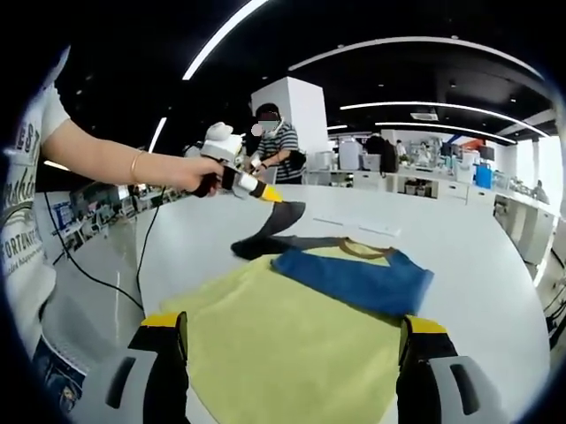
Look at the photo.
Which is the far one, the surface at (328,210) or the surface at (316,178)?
surface at (316,178)
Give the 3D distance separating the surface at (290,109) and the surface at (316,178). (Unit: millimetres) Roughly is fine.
1234
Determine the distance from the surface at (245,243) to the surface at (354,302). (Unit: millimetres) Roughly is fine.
343
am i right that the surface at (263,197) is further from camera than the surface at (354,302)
yes
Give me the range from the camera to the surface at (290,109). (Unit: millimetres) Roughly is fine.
2578
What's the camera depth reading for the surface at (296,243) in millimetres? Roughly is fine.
475
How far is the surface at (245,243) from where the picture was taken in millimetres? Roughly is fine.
509
